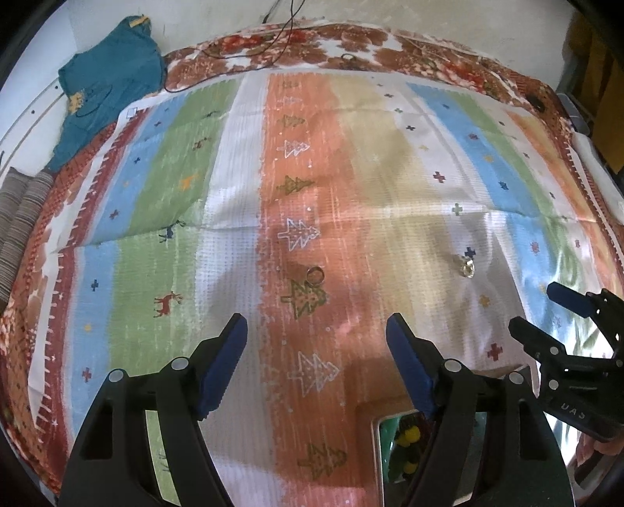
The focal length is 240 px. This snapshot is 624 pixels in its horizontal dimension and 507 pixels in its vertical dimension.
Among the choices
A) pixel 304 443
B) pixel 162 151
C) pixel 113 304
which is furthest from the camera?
pixel 162 151

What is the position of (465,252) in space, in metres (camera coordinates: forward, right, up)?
(0.234, 0.168, 0.005)

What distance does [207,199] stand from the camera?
254 millimetres

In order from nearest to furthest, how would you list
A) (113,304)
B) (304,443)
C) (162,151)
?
(304,443) < (113,304) < (162,151)

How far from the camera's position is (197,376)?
0.07 metres

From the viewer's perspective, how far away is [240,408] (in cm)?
16.2

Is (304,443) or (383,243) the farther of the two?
(383,243)

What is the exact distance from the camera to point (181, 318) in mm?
196

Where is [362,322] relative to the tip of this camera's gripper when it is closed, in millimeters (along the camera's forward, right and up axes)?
(76, 42, -24)

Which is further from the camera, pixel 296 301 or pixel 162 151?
pixel 162 151

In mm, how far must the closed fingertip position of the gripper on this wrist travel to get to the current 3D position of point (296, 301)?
83

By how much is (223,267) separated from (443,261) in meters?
0.23

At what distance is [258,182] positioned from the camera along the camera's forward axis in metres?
0.27

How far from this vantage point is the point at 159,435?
14.0cm

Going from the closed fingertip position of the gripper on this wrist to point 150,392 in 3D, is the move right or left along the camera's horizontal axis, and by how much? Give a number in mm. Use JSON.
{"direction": "left", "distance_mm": 58}

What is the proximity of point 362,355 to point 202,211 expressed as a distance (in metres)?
0.22

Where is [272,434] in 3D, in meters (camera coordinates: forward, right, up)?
(0.153, -0.035, -0.143)

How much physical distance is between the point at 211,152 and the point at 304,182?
14.8 cm

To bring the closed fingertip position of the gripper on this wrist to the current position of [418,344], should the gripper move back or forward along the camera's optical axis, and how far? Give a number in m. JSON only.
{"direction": "back", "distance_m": 0.043}

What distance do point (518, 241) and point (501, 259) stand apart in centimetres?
5.5

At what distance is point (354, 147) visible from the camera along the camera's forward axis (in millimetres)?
300

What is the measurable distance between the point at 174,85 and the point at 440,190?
2.142 feet

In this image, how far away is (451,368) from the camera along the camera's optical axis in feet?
0.23

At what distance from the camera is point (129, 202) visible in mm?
259

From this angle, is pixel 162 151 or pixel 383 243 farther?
pixel 162 151

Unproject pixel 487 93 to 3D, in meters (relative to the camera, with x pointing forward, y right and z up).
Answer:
(0.465, 0.531, 0.508)

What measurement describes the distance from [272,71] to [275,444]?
637 millimetres
